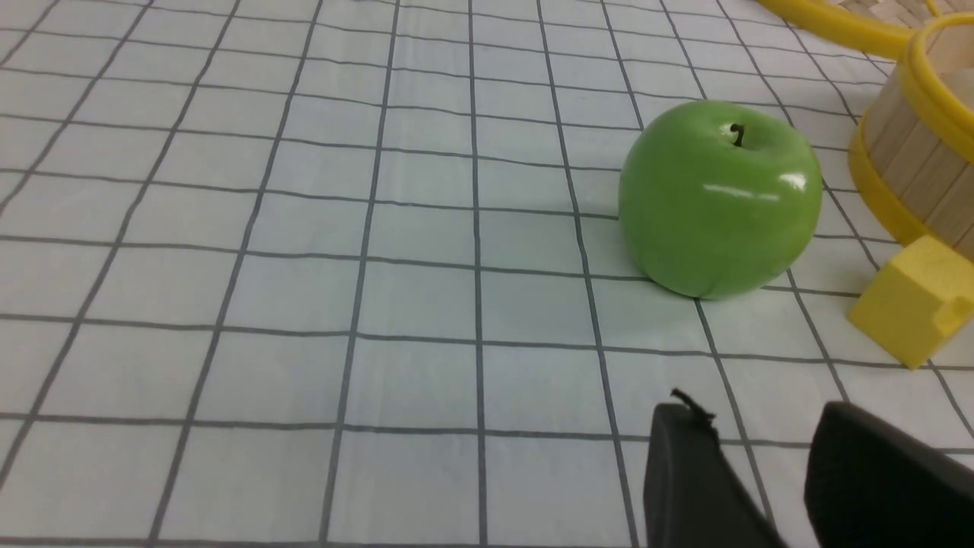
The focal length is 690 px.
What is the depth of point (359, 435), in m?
0.228
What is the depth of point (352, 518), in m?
0.208
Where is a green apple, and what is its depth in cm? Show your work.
Position in the image: (721, 172)
Opposite edges: (622, 172), (813, 232)
Span in the image = sqrt((813 - 622)^2 + (232 - 172)^2) = 200 px
True span: about 7.6 cm
Distance from the camera = focal length * true span / span in the image = 690 * 7.6 / 200 = 26.2 cm
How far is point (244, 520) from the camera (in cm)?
20.3
